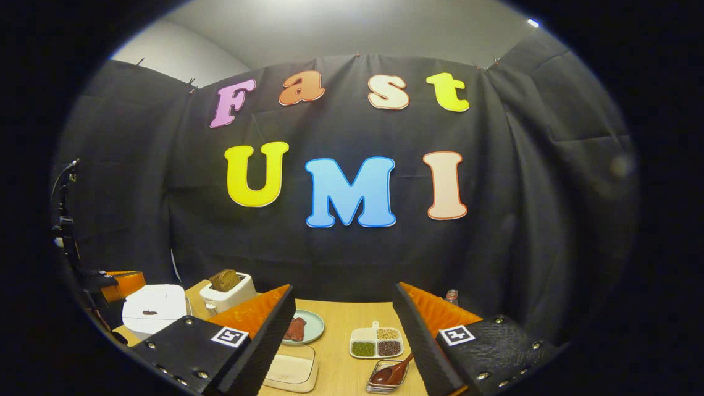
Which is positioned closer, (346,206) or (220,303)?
(220,303)

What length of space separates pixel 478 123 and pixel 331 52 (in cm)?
170.4

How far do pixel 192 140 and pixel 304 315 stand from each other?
1.042 meters

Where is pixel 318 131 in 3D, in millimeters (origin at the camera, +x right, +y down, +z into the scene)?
(-132, -301, 749)

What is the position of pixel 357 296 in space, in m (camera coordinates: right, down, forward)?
(0.027, 0.438, 0.697)

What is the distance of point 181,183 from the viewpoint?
0.721 meters

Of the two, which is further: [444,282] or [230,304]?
[444,282]

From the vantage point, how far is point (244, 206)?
0.730 metres

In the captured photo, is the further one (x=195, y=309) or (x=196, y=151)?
(x=196, y=151)

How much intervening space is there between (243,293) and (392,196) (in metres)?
0.639

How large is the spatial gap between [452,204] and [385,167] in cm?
31.2

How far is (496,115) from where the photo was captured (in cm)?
69.0

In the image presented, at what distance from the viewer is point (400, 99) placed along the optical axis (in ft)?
2.507

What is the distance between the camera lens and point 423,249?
0.701 meters

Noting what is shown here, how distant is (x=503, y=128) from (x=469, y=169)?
31.9 cm

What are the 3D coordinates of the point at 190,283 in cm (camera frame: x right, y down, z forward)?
(-79.9, 47.7, 65.2)

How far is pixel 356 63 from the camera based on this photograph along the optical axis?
78.6cm

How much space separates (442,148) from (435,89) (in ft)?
1.215

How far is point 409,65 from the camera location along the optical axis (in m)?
0.791

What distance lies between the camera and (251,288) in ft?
1.729

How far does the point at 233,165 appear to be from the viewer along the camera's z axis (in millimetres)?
736
